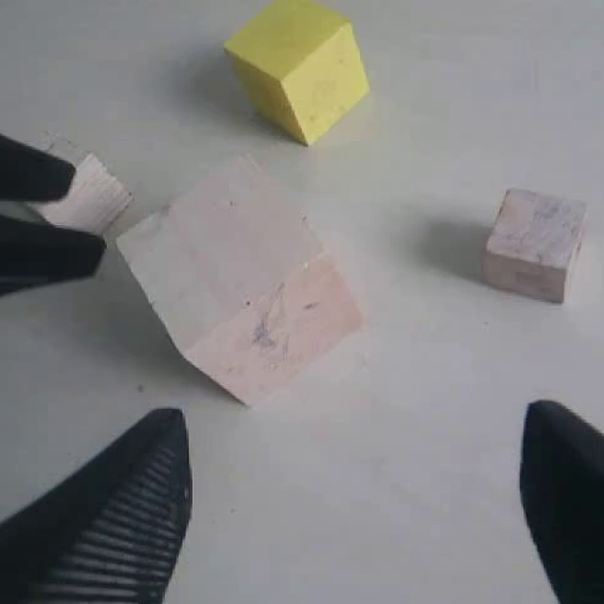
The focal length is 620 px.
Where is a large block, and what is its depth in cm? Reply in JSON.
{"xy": [244, 288], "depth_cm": 27.0}
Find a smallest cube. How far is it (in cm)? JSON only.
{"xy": [535, 239], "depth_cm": 29.4}
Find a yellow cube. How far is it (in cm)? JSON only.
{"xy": [295, 55], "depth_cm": 37.0}
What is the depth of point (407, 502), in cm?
28.9
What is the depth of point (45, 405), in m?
0.368
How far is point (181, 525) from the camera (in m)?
0.113
